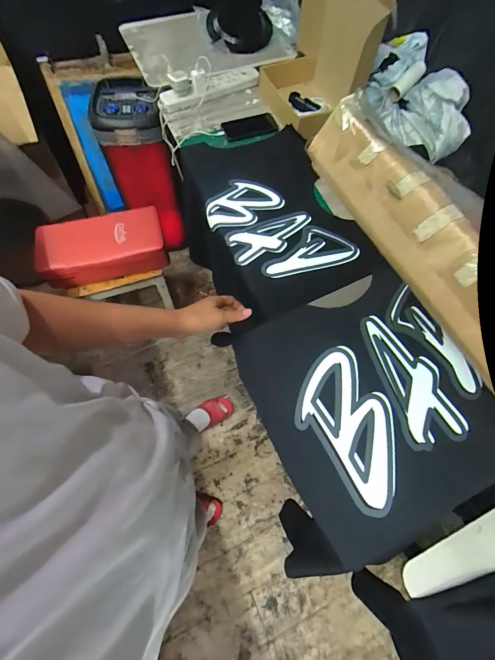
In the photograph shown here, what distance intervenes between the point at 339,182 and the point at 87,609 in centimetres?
34.8

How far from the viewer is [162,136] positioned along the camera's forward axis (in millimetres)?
1010

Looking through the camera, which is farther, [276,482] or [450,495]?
[276,482]

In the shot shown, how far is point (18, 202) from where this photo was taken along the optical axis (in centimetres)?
140.0

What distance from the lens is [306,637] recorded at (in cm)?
104.5

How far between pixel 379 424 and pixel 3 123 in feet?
5.53

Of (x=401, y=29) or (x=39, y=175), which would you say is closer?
(x=401, y=29)

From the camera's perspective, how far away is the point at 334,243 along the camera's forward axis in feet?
2.55

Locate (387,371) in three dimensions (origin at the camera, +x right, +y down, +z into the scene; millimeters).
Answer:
(244, 73, 530)

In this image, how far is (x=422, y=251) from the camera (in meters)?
0.20

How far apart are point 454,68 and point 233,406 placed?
1309 millimetres

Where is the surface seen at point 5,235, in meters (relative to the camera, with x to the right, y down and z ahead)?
(-1.123, -0.441, 1.410)

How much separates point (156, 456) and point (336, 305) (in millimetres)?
410

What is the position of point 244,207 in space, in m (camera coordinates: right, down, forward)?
(-0.007, -0.329, 0.817)

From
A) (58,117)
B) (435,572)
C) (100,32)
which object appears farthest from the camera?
(58,117)

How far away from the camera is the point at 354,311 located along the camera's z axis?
571mm

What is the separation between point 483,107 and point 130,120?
41.14 inches

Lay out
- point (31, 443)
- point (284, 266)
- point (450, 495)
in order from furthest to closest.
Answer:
point (284, 266) → point (450, 495) → point (31, 443)

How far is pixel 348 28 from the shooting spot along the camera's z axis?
2.563ft

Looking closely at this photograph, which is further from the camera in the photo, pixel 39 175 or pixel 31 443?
pixel 39 175

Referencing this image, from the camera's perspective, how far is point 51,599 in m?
0.17

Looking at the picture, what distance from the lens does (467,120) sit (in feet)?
2.64

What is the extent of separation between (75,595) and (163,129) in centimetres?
114.9
